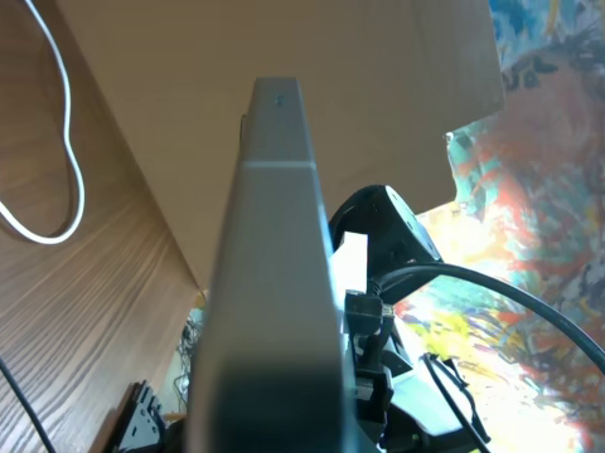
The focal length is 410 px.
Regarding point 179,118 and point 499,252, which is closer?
point 179,118

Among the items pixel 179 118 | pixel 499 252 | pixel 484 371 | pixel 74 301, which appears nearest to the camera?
pixel 74 301

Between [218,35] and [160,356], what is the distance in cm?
62.6

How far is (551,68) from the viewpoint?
2.286 metres

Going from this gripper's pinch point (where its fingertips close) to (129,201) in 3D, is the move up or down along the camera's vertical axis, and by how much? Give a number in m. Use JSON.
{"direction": "up", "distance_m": 0.083}

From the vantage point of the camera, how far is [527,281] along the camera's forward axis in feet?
8.596

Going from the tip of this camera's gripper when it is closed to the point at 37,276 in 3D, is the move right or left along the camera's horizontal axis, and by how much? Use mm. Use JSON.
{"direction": "left", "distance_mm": 331}

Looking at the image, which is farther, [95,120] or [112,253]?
[95,120]

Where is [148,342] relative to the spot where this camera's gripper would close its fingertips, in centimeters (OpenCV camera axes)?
(-26.4, 17.0, 60.2)

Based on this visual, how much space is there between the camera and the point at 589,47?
89.07 inches

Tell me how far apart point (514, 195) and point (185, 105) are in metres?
2.201

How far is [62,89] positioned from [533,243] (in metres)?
2.629

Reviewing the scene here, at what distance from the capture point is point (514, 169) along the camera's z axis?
7.952ft

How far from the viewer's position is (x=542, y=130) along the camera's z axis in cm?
236.9

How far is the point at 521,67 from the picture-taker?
7.472 ft

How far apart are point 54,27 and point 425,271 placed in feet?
2.684

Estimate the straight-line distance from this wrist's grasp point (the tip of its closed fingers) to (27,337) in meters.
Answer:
0.485

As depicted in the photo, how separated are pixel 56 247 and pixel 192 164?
1.306 feet

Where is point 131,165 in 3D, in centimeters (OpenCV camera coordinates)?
(-36.7, -13.1, 85.2)

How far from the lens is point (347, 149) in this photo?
2.940 ft

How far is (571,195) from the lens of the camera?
247.1 centimetres

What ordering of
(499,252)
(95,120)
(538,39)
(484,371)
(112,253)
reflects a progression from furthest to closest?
(484,371) → (499,252) → (538,39) → (95,120) → (112,253)

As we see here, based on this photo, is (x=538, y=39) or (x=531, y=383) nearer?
(x=538, y=39)

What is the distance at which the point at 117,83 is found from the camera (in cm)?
82.0

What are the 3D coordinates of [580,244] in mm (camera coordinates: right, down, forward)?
(1672, 110, 2556)

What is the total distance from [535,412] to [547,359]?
0.411 meters

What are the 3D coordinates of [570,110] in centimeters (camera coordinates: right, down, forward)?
(147.9, -64.7, 234.4)
